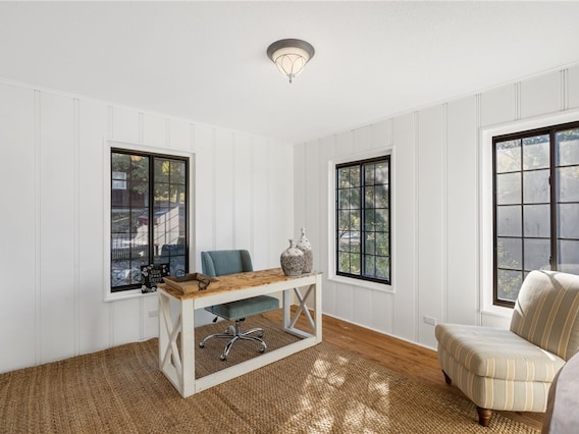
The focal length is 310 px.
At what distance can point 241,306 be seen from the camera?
9.76 ft

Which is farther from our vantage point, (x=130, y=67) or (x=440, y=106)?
(x=440, y=106)

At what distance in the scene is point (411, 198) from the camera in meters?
3.48

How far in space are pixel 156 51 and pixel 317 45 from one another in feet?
3.75

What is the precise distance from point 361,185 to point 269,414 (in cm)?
287

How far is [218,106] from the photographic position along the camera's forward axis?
3.31 metres

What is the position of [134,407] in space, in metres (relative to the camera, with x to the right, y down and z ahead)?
(-1.11, 1.35, 2.20)

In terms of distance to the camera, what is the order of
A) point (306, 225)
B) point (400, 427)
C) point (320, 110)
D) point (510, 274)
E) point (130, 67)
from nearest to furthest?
point (400, 427)
point (130, 67)
point (510, 274)
point (320, 110)
point (306, 225)

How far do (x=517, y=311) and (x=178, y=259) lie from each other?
343 cm

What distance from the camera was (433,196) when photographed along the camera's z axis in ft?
10.8

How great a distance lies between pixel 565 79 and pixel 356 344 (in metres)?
3.00

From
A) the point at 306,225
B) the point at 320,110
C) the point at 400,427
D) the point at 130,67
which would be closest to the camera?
the point at 400,427

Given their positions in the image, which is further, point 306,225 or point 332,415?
point 306,225

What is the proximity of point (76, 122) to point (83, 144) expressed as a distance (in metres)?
0.21

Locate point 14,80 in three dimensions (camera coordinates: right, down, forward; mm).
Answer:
(-2365, -1172, 2651)

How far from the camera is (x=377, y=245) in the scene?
3.93 meters

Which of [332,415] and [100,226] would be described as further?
[100,226]

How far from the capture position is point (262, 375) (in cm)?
267

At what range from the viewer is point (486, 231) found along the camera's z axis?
2954mm

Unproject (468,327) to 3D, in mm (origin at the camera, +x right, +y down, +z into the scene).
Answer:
(1421, 878, 2494)

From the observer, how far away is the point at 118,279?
337cm

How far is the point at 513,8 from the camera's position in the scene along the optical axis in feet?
5.91

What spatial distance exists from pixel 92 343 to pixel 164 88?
8.49ft
